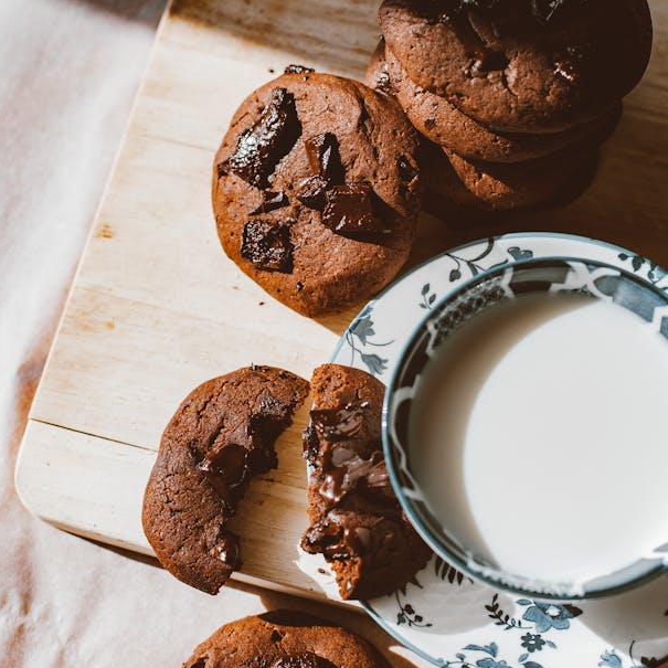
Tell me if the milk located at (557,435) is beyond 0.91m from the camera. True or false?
false
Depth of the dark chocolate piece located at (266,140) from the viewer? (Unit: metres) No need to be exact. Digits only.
0.51
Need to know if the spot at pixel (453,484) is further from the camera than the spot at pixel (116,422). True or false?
false
